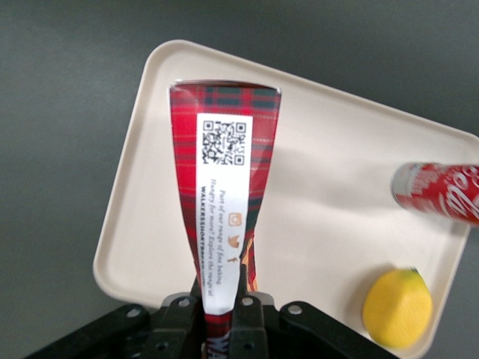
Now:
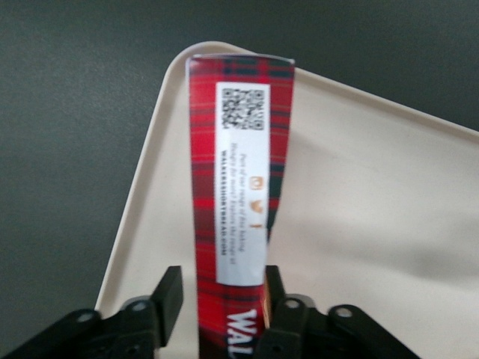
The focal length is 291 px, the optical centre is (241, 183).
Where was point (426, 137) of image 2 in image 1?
[336, 106]
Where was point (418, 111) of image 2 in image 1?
[330, 86]
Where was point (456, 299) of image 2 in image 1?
[360, 223]
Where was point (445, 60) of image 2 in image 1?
[349, 49]
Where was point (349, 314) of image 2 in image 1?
on the gripper
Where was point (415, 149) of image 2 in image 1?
[328, 115]
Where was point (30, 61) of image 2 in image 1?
[50, 57]
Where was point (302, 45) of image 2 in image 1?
[244, 41]
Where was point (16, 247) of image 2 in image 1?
[46, 188]
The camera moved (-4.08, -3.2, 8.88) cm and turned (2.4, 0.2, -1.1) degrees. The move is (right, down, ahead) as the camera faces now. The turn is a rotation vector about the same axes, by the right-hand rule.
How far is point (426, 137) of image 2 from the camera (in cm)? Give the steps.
In image 1: (336, 106)
Lens distortion: small
With the camera's turn undone = (336, 106) rotated by (-2.4, -0.2, 1.1) degrees = (335, 121)
Disparity in x = 335 - 426 = -91 px
Pixels from centre = 335 - 241 = 94 px
Depth = (focal length * move right - pixels from centre * move ahead) / disparity = (291 * (-4.08) - 94 * 8.88) / (-91) = (-1187.28 - 834.72) / (-91) = -2022 / (-91) = 22.2 cm
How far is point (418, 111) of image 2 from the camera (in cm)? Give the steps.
In image 1: (330, 86)
Lens distortion: small
With the camera's turn undone = (330, 86) rotated by (-2.4, -0.2, 1.1) degrees = (329, 101)
Disparity in x = 329 - 418 = -89 px
Pixels from centre = 329 - 241 = 88 px
Depth = (focal length * move right - pixels from centre * move ahead) / disparity = (291 * (-4.08) - 88 * 8.88) / (-89) = (-1187.28 - 781.44) / (-89) = -1968.72 / (-89) = 22.1 cm
